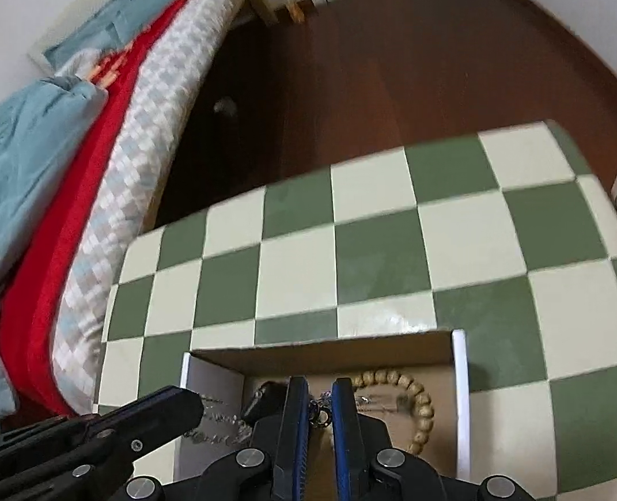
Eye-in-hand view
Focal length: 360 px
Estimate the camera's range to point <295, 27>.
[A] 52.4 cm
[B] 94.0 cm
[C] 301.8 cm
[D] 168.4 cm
D
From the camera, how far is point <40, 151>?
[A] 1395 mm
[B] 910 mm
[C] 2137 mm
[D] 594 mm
D
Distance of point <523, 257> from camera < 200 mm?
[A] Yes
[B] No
B
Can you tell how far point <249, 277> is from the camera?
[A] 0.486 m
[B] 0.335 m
B
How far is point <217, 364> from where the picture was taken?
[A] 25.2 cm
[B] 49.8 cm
A
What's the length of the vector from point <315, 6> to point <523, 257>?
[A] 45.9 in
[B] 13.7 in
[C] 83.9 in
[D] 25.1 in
C
